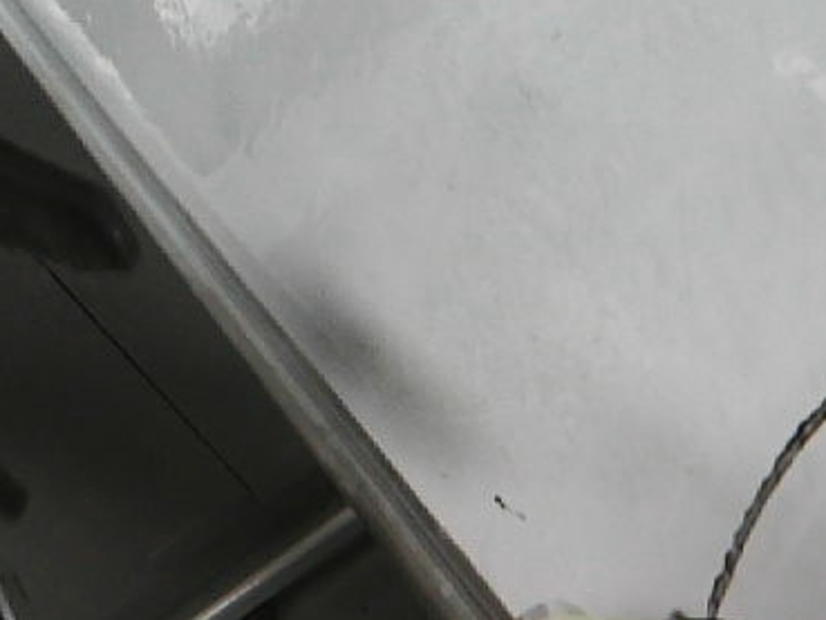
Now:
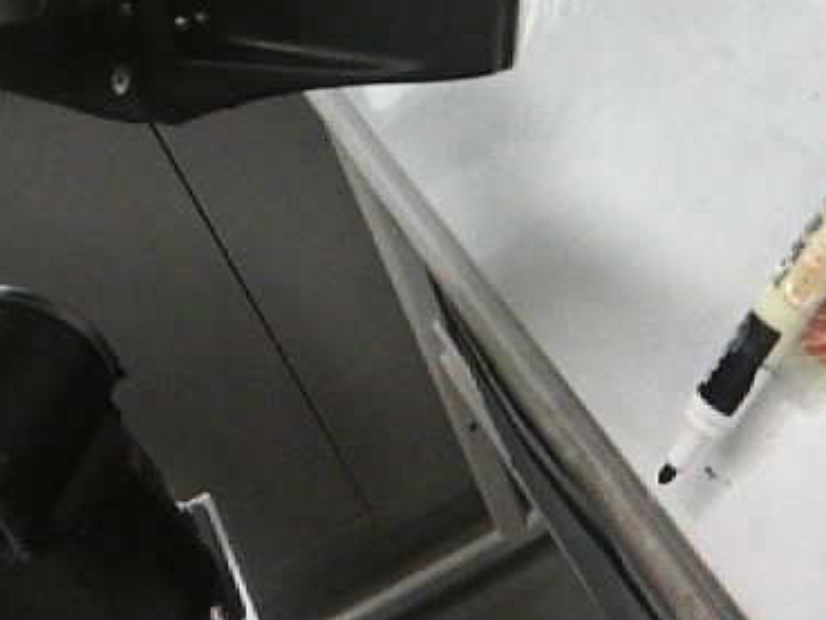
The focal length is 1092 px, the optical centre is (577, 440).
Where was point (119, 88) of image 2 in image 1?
moved
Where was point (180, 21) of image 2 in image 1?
moved
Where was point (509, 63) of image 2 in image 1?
moved
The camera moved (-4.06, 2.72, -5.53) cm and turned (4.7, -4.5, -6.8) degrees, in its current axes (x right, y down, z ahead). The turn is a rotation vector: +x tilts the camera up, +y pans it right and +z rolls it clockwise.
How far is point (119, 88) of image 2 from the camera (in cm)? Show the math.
In image 1: it moved, so can't triangulate
Depth by eye: about 23.4 cm
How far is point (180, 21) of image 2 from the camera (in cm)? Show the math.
In image 1: it moved, so can't triangulate
Depth by eye: about 23.1 cm
